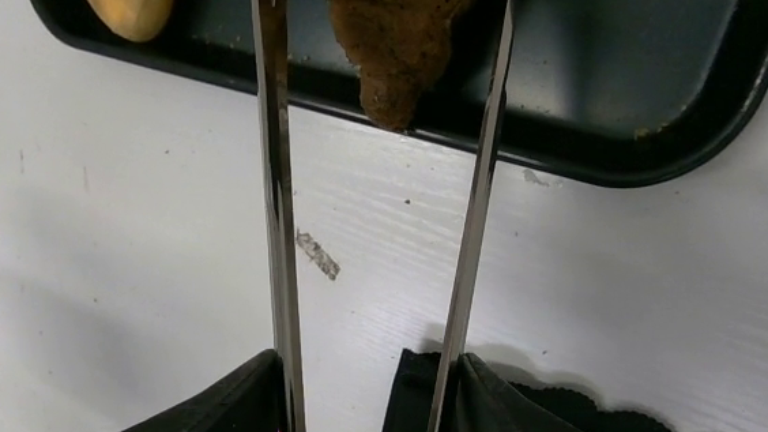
How far does the hand need to go straight ahead to be even with the tray at (642,71)? [millimetres]
99 mm
Measure the sideways offset of the tray at (642,71) from the jaws. [millimetres]
94 mm to the right
